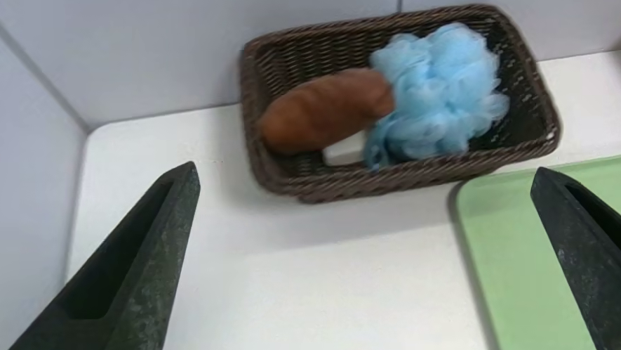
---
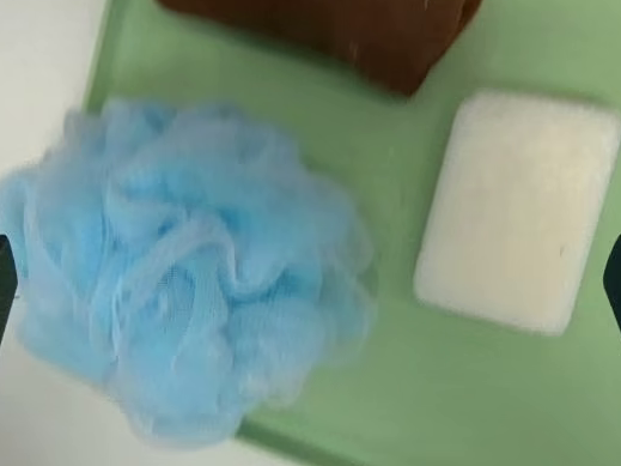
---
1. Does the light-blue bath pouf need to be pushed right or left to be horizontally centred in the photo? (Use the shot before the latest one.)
left
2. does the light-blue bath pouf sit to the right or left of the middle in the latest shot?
left
